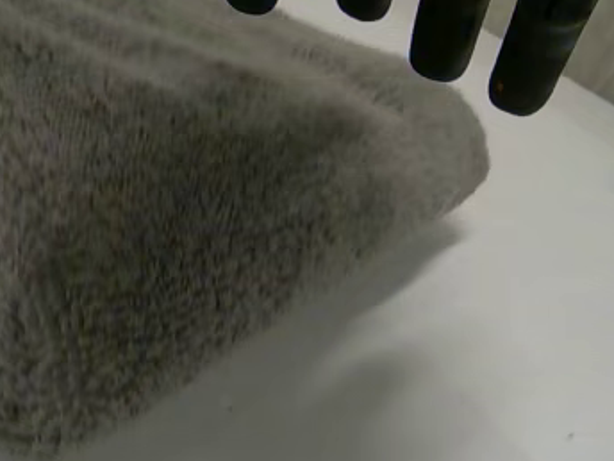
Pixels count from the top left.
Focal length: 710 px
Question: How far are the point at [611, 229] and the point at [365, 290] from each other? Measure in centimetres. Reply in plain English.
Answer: Looks like 20.5 cm.

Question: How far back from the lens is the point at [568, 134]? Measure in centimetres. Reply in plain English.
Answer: The camera is 53.1 cm from the point at [568, 134].

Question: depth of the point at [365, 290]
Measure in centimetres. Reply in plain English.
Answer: It's 25.2 cm away.

